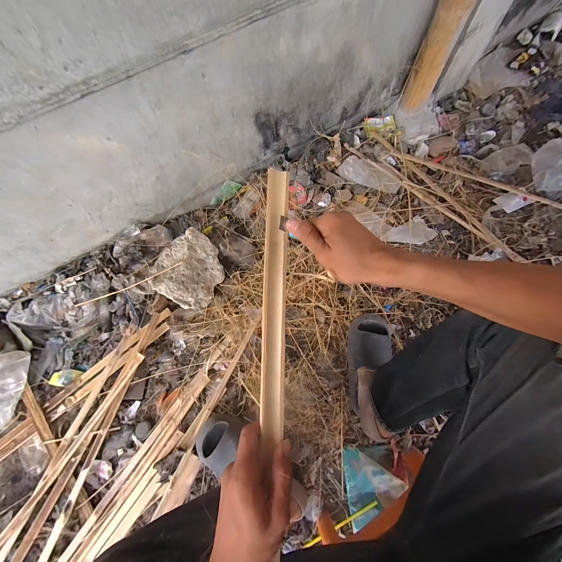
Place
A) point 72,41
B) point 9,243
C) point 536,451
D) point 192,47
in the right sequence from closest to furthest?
point 536,451
point 72,41
point 192,47
point 9,243

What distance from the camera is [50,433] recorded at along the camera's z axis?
0.70 metres

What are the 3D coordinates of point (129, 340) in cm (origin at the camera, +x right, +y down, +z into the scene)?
(-44.5, 17.6, 74.5)

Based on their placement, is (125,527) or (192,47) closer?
(192,47)

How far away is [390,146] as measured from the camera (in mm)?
929

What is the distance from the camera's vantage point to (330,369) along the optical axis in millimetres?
712

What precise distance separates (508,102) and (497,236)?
60.5 cm

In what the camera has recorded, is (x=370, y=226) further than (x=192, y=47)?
Yes

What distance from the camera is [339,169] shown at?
92.1cm

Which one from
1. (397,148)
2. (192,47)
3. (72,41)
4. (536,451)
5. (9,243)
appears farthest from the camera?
(397,148)

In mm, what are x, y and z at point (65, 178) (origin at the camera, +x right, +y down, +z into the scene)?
(-528, -250, 619)

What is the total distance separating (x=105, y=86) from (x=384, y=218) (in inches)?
32.52

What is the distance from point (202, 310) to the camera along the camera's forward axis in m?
0.78

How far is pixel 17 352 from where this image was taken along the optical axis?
30.62 inches

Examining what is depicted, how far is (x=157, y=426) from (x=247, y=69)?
96.2 cm

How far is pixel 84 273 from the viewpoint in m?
0.81

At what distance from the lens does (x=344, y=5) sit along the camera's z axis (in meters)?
0.62

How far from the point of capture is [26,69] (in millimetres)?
439

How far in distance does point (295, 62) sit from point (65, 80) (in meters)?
0.53

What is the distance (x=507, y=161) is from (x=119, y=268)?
135.7cm

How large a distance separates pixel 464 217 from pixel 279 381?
0.85 meters

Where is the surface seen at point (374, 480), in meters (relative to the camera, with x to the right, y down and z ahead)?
(0.233, 0.497, 0.630)

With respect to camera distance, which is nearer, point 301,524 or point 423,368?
point 423,368
